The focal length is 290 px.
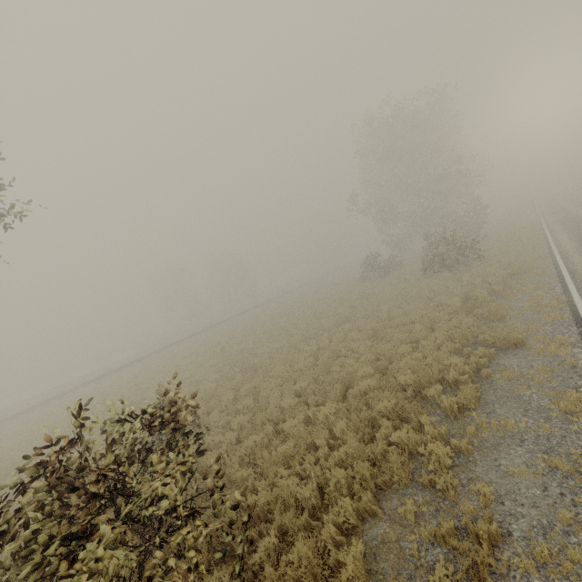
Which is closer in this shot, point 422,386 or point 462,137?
point 422,386

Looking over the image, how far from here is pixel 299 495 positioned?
586 centimetres

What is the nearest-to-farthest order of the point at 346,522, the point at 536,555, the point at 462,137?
the point at 536,555
the point at 346,522
the point at 462,137

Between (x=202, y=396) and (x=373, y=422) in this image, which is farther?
(x=202, y=396)

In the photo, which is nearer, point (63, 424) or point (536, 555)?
point (536, 555)

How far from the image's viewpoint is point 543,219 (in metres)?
31.2

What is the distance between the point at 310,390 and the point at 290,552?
18.6 ft

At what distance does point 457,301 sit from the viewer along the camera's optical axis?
14.0 meters

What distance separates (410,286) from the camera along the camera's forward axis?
2141cm

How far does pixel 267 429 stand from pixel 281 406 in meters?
1.58

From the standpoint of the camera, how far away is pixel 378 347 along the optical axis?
11.4 meters

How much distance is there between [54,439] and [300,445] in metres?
5.41

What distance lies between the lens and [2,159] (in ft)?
22.7

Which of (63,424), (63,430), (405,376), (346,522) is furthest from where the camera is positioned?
(63,424)

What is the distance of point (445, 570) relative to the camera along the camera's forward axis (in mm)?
3686

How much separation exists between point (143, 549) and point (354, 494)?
3898mm

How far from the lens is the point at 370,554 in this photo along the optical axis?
4586mm

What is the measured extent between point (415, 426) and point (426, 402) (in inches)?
50.8

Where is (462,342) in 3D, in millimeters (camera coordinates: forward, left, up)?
(10000, -5891, -1766)

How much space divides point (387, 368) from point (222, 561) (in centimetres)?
738
